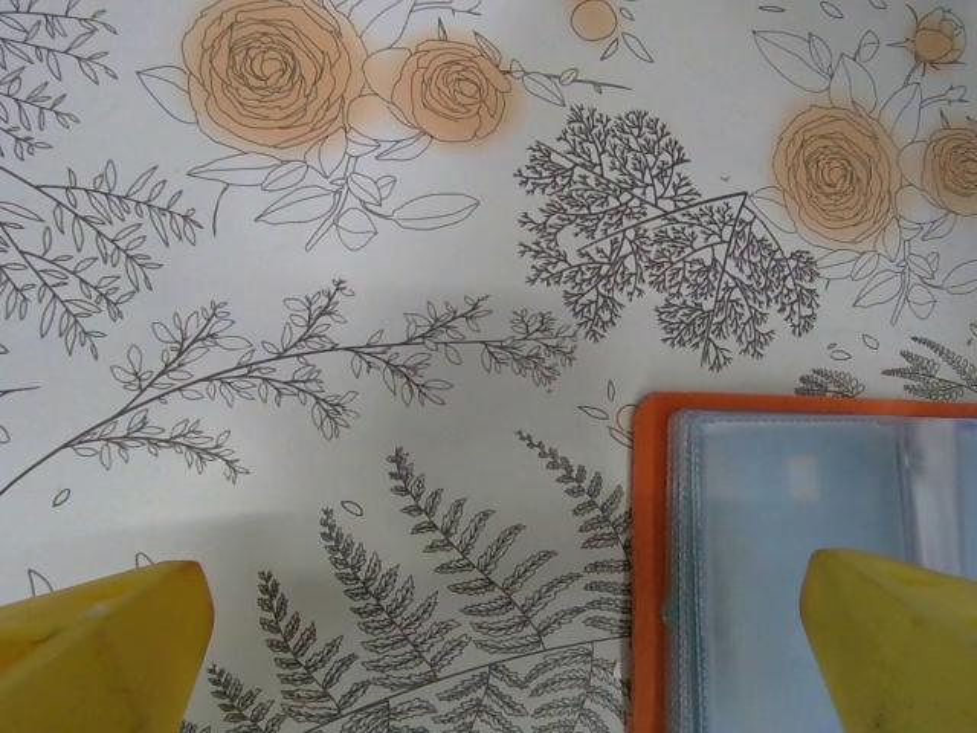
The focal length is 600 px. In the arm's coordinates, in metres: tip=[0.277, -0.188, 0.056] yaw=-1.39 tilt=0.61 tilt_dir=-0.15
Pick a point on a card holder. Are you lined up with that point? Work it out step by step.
Card holder: pixel (768, 489)
Going straight down, the gripper lands at: (463, 542)
Offset right in the image ≈ 0.070 m
Offset up in the image ≈ 0.011 m
Image right, in the arm's axes = (cos(yaw), sin(yaw)) = (cos(-1.39), sin(-1.39)) = (0.180, -0.984)
Image up, in the arm's axes = (-sin(yaw), cos(yaw)) = (0.984, 0.180)
Move = offset right · image right + offset up · image up = 0.070 · (0.180, -0.984) + 0.011 · (0.984, 0.180) = (0.023, -0.067) m
New position = tip + move = (0.277, -0.188) + (0.023, -0.067) = (0.300, -0.255) m
Distance to move = √(0.023² + (-0.067)²) = 0.071 m
Lined up (within 0.02 m)? 0.071 ≥ 0.02, so no
